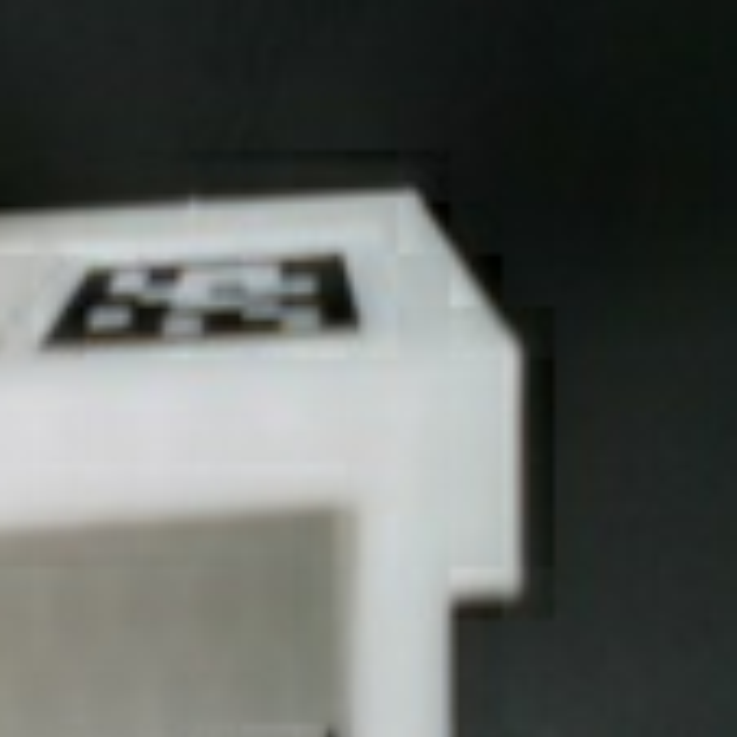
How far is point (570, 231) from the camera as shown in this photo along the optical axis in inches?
4.75

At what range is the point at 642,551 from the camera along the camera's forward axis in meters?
0.127

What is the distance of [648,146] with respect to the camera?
0.120 metres

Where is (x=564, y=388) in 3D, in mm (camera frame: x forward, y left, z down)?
(123, -23, 1)

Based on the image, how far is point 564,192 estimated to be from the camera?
0.120 metres

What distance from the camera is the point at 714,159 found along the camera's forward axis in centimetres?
12.1

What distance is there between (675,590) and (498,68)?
0.042 meters

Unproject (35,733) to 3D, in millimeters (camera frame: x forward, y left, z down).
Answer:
(121, 39, 24)

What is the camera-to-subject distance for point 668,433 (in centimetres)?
12.5

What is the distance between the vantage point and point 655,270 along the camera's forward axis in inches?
4.80

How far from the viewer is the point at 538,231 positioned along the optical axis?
120 millimetres

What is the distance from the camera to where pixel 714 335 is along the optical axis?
12.3 cm

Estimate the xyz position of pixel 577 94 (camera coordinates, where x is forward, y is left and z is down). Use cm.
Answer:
(11.9, -2.4, -1.8)

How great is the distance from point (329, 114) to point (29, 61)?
34 mm
